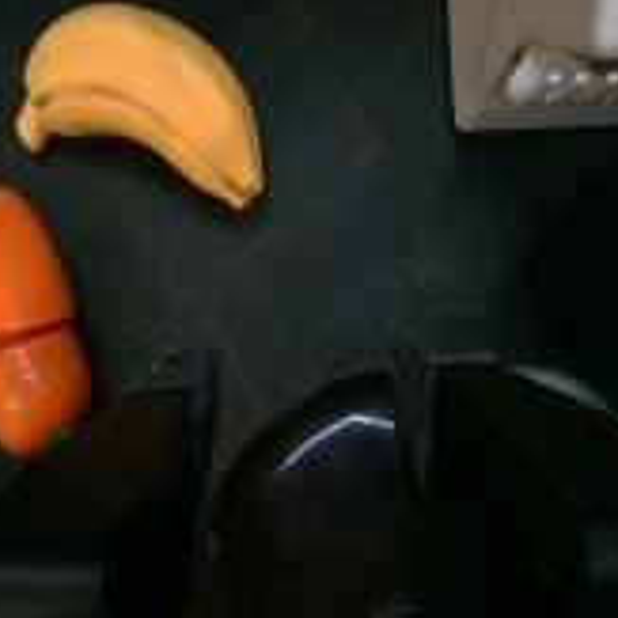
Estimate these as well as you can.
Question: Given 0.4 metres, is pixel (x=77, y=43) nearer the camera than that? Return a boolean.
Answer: True

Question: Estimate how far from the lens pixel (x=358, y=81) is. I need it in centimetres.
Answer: 21.1

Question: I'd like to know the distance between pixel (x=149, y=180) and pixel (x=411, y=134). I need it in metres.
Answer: 0.093

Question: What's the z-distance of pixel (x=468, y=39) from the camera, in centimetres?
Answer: 19.2

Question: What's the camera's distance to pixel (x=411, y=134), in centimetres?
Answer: 20.9

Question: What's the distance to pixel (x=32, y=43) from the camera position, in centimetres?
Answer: 21.5

